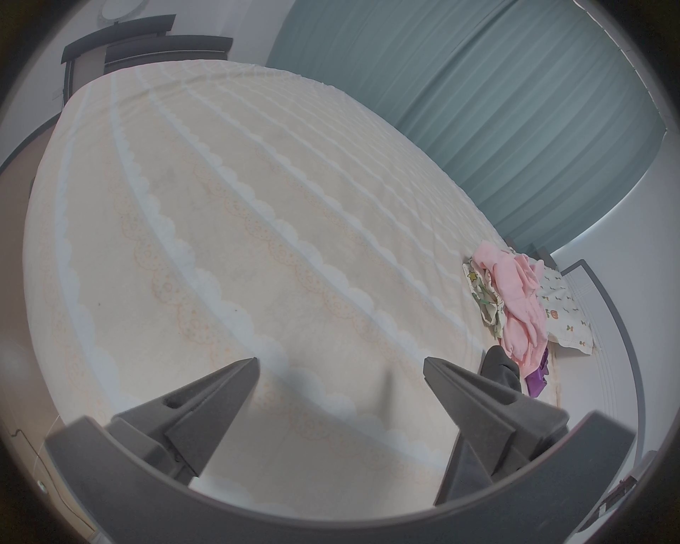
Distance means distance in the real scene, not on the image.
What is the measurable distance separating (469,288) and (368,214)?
21.5 centimetres

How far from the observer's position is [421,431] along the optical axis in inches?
4.48

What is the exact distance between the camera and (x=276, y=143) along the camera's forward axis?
0.213m

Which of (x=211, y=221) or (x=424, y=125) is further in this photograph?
(x=424, y=125)

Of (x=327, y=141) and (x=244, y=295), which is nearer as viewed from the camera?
(x=244, y=295)

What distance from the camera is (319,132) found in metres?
0.302

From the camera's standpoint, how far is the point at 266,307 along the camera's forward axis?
112mm

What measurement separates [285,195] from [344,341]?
145 mm

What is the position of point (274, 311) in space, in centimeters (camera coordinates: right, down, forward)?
(-4.1, 2.6, 11.3)

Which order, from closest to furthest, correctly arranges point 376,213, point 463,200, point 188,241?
point 188,241, point 376,213, point 463,200

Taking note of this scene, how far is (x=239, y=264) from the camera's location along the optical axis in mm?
116

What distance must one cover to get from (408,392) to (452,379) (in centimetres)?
8.4

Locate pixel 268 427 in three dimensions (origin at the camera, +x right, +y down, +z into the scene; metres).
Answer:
(-0.038, 0.084, 0.077)

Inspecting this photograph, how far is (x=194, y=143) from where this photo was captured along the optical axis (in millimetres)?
145

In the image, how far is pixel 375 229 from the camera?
215mm

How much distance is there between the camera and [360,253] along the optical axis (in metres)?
0.181

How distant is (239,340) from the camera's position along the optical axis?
0.094 metres

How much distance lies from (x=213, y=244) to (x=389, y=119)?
5.317 feet

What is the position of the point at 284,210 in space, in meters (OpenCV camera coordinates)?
(-0.050, -0.057, 0.161)

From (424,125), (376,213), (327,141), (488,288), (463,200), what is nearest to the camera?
(376,213)

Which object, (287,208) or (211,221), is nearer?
(211,221)

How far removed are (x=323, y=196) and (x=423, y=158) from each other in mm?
829

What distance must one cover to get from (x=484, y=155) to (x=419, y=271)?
57.92 inches
